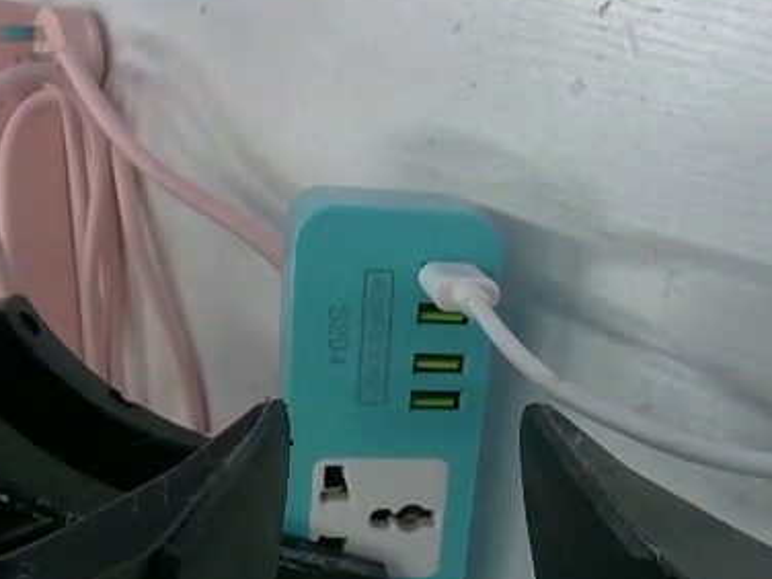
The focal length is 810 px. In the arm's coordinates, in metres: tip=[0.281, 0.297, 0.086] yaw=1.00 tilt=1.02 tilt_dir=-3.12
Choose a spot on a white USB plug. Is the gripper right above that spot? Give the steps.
White USB plug: pixel (454, 282)
Spot straight below the gripper: (600, 379)
Offset right in the picture ≈ -0.011 m
Offset up in the picture ≈ 0.025 m
Picture right, in the arm's axes = (cos(yaw), sin(yaw)) = (cos(1.00), sin(1.00)) = (0.540, 0.841)
Picture up, in the arm's axes = (-sin(yaw), cos(yaw)) = (-0.841, 0.540)
Move = offset right · picture right + offset up · picture up = -0.011 · (0.540, 0.841) + 0.025 · (-0.841, 0.540) = (-0.027, 0.004) m
New position = tip + move = (0.281, 0.297) + (-0.027, 0.004) = (0.254, 0.301) m
Distance to move = √((-0.027)² + 0.004²) = 0.027 m
Lined up (within 0.02 m)? 0.027 ≥ 0.02, so no
